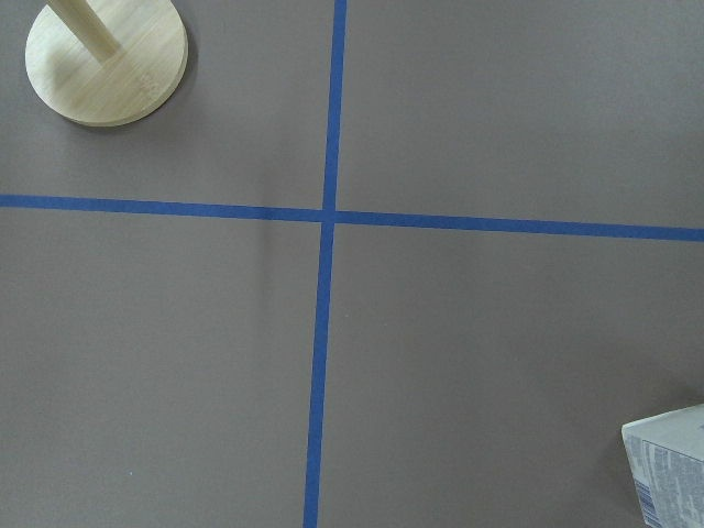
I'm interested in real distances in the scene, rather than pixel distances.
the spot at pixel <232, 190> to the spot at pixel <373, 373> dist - 18 centimetres
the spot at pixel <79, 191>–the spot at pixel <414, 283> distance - 27 centimetres
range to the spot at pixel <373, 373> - 38 centimetres
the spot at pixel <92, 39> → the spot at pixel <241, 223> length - 17 centimetres
